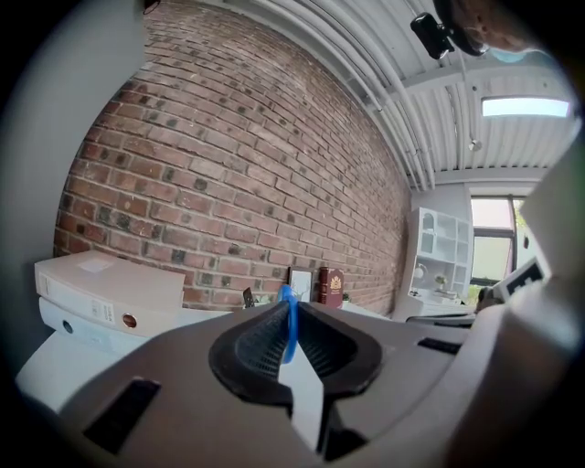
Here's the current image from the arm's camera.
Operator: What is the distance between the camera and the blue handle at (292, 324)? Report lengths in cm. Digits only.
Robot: 10.3
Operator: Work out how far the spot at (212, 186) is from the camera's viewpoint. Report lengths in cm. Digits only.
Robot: 40.9
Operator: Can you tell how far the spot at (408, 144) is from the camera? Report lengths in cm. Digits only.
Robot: 126.4
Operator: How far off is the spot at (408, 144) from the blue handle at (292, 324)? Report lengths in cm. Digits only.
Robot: 223.2
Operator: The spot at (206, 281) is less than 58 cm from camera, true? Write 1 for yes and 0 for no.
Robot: 1
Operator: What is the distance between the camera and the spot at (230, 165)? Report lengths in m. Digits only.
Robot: 0.437
